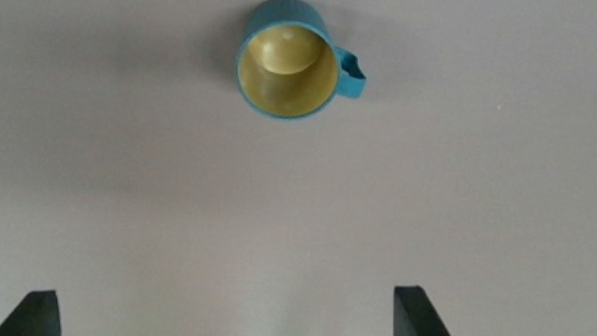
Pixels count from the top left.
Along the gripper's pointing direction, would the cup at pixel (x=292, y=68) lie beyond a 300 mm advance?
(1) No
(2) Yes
(2)
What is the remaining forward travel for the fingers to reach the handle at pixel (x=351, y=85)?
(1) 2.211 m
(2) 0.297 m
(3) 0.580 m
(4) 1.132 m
(2)
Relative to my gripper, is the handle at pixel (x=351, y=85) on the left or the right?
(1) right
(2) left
(1)
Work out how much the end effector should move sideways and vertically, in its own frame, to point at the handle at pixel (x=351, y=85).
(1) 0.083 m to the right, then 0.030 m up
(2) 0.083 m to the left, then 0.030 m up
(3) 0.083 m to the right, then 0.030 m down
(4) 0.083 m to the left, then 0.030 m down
(1)
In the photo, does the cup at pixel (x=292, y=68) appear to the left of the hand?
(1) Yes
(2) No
(2)
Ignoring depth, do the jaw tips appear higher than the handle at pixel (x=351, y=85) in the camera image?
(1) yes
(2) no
(2)
